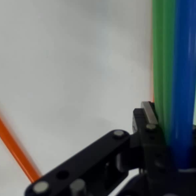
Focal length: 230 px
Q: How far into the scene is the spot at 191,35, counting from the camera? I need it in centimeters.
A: ~9.1 centimeters
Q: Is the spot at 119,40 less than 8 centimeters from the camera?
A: nope
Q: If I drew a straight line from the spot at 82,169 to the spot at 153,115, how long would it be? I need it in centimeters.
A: ~6.3 centimeters
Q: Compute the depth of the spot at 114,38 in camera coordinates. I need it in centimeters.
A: ~18.8 centimeters
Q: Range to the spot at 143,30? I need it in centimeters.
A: ~18.9 centimeters
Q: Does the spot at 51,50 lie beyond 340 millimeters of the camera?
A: nope
